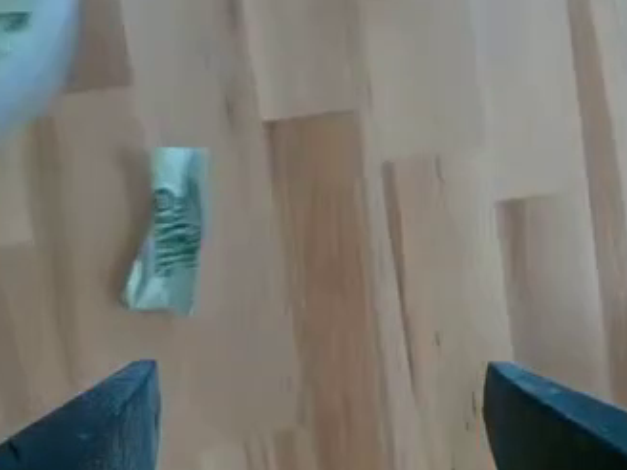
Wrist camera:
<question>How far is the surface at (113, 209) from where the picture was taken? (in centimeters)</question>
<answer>22.1 cm</answer>
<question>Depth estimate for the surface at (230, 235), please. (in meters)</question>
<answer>0.232 m</answer>
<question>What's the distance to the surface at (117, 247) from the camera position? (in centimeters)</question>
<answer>22.1 cm</answer>
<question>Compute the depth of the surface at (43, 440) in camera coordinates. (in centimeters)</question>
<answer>7.1 cm</answer>
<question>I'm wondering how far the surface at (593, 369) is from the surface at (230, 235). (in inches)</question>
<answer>6.6 in</answer>
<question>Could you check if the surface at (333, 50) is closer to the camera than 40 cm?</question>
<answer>yep</answer>
